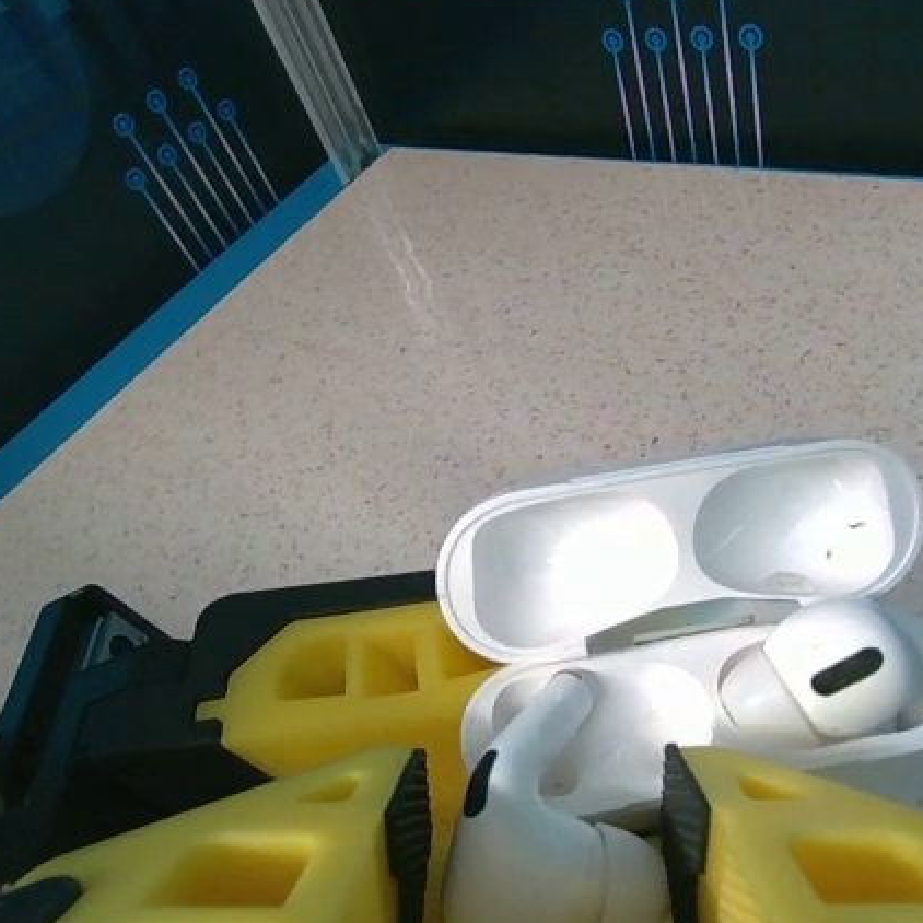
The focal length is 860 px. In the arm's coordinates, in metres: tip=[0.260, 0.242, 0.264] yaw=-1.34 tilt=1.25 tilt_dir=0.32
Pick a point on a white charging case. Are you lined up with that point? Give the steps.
White charging case: pixel (705, 725)
Where the gripper would land if it went straight down: (558, 809)
Gap right in the picture ≈ 0.018 m
Gap up in the picture ≈ 0.009 m
Picture right, in the arm's axes = (cos(yaw), sin(yaw)) = (cos(-1.34), sin(-1.34)) = (0.229, -0.973)
Picture up, in the arm's axes = (-sin(yaw), cos(yaw)) = (0.973, 0.229)
Move = gap right × picture right + gap up × picture up = 0.018 × (0.229, -0.973) + 0.009 × (0.973, 0.229) = (0.013, -0.015) m
New position = tip + move = (0.260, 0.242) + (0.013, -0.015) = (0.273, 0.227) m
Length of the move = √(0.013² + (-0.015)²) = 0.01985 m
Lined up (within 0.02 m)? 0.01985 < 0.02, so yes
